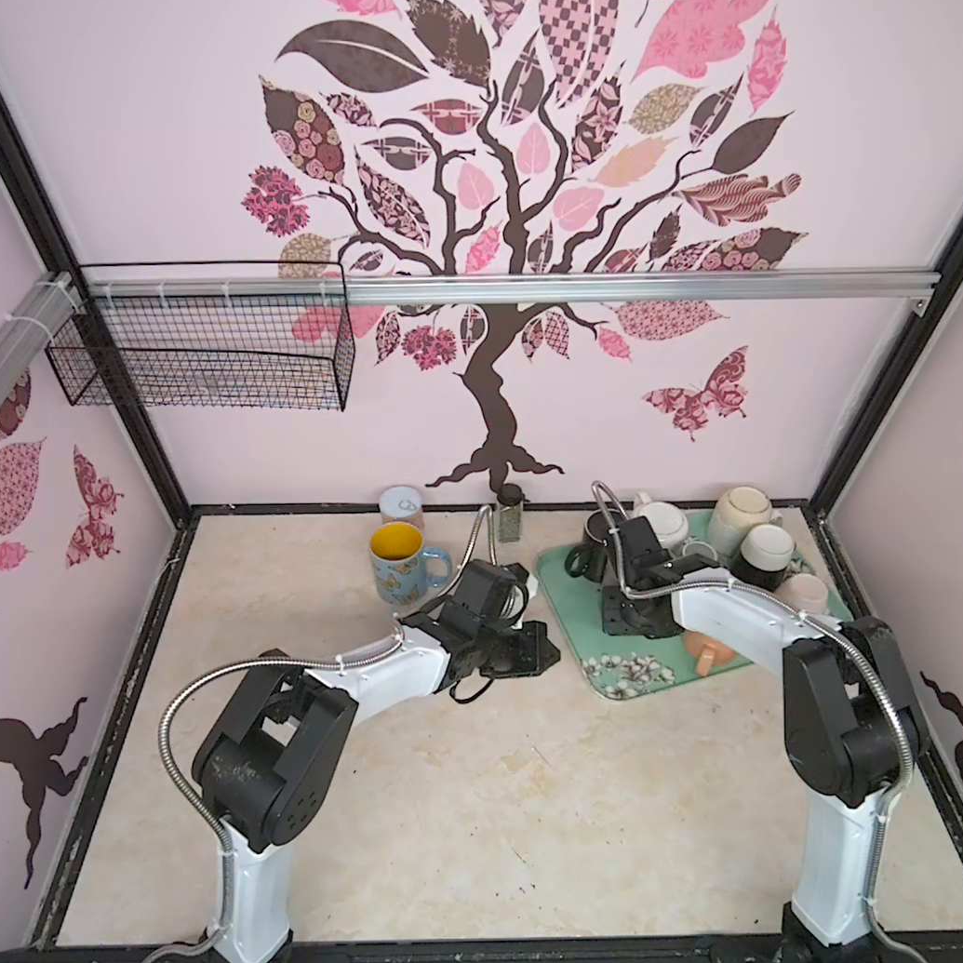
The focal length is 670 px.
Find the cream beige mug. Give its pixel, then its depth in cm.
(739, 508), 110.6 cm
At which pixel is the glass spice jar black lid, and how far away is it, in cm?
(510, 497), 112.9 cm
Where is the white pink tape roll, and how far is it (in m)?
(399, 503), 1.159 m
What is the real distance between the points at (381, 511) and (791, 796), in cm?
75.3
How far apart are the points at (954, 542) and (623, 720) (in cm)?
47.4
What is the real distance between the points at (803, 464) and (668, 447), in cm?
26.9
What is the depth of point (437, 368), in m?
1.07
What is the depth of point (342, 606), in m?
1.09
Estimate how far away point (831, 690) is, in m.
0.54
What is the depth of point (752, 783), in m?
0.91
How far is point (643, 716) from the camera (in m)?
0.97
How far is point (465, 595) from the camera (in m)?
0.77
